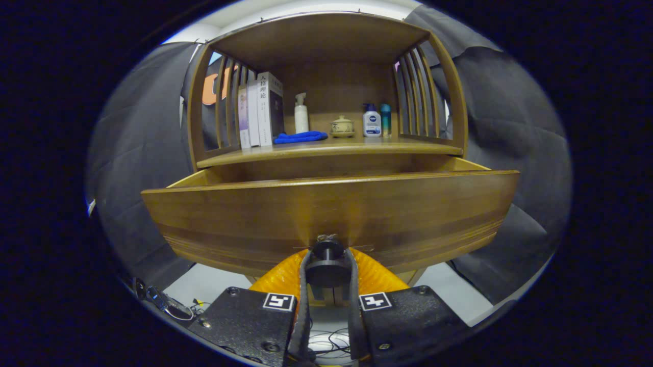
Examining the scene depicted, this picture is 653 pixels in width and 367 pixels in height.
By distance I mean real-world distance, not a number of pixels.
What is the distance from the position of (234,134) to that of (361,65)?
537mm

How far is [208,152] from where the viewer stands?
28.2 centimetres

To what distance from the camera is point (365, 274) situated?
9.8cm

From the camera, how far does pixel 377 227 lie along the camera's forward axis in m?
0.14

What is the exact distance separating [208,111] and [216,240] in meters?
1.04

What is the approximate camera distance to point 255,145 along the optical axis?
0.43 m

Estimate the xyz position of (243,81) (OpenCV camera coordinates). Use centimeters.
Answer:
(-28.3, -38.8, 36.1)

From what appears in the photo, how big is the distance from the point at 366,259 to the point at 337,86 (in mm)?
609

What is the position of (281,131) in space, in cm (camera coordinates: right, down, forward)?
(-17.1, -21.8, 52.4)

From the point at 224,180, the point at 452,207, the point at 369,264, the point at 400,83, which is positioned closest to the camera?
the point at 369,264

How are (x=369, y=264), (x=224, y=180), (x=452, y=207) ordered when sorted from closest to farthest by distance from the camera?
(x=369, y=264), (x=452, y=207), (x=224, y=180)

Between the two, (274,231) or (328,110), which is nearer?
(274,231)

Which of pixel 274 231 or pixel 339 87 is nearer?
pixel 274 231

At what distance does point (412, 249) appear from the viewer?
148 millimetres

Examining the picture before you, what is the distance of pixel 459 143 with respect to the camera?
23.3cm

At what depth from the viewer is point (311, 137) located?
1.391 ft

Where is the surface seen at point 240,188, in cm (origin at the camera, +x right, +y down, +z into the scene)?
(-7.7, 0.2, 12.4)

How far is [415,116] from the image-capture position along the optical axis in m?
0.40

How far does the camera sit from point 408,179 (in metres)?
0.12

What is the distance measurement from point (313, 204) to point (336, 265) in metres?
0.06

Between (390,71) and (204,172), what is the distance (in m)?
0.70

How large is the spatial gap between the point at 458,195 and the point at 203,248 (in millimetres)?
306

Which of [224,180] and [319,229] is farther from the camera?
[224,180]
